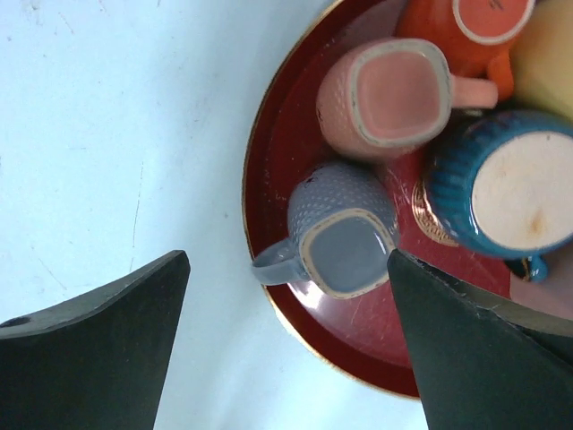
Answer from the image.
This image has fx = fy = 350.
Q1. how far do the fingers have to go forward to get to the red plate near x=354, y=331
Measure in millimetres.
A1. roughly 20 millimetres

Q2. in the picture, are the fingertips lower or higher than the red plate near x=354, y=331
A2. higher

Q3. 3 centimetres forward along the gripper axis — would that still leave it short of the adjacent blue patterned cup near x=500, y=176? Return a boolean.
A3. true

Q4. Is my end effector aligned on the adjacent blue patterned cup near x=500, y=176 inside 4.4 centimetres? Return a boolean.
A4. false

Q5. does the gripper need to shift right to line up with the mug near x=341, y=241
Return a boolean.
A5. true

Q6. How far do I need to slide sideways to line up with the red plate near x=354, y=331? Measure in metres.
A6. right 0.051 metres

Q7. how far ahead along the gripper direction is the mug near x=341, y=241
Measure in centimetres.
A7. roughly 1.9 centimetres

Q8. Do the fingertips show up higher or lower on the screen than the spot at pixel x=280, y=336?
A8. higher

